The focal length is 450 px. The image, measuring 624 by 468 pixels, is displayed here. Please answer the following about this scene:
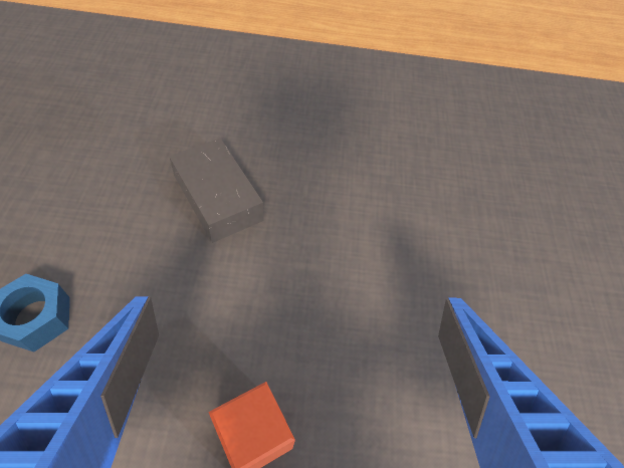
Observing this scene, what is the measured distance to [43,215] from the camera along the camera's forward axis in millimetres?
275

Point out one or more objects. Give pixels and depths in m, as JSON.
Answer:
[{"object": "nut", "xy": [19, 300], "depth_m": 0.236}, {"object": "block", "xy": [252, 430], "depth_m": 0.192}]

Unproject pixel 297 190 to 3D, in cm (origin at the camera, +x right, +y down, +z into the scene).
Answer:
(-0.9, -2.9, 30.2)

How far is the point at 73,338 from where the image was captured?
0.772ft

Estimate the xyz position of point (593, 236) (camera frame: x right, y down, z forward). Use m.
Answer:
(0.188, 0.002, 0.301)

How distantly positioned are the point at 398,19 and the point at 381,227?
181.4cm

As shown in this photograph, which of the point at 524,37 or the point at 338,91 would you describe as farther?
the point at 524,37

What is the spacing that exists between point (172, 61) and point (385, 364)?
0.286 meters

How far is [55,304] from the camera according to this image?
0.227 m

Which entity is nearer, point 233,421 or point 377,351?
point 233,421

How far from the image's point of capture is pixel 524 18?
1.932 meters

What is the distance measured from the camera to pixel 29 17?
1.250 feet

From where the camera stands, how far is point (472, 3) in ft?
6.448

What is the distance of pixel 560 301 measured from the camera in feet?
0.889

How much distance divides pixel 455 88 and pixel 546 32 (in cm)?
188.3

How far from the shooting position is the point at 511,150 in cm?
34.0

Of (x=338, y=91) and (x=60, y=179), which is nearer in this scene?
(x=60, y=179)

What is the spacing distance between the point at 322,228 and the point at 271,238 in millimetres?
33
